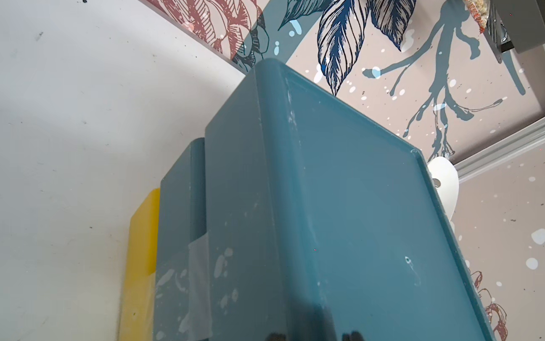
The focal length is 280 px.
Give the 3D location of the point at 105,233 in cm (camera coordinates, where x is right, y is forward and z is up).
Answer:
(-15.1, 28.6, -5.5)

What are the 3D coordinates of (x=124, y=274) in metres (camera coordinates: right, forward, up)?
(-0.131, 0.276, -0.089)

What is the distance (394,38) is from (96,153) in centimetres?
50.4

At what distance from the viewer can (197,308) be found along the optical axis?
0.138 meters

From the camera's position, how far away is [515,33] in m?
0.323

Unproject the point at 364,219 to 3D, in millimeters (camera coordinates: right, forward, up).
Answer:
(50, 145, -24)

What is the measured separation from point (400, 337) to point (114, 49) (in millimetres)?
425

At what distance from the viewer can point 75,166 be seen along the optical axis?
299 millimetres

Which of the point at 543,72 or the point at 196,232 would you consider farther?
the point at 543,72

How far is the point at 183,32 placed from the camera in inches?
19.94

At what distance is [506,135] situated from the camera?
0.702 metres

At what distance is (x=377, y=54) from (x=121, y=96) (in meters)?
0.442

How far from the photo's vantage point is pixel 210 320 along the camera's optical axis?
0.126 meters

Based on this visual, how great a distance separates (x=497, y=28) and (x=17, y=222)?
53.7cm

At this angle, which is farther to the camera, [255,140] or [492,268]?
[492,268]

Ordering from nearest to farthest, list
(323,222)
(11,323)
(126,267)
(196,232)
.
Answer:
(323,222)
(196,232)
(11,323)
(126,267)

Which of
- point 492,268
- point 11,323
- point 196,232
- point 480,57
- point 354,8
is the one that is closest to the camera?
point 196,232

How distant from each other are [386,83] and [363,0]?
178 millimetres

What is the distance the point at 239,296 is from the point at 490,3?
403 millimetres

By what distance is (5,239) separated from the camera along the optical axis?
0.245 metres

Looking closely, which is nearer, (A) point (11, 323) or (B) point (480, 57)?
(A) point (11, 323)

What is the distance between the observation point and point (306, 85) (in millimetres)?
171

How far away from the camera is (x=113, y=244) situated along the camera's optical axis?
0.284m
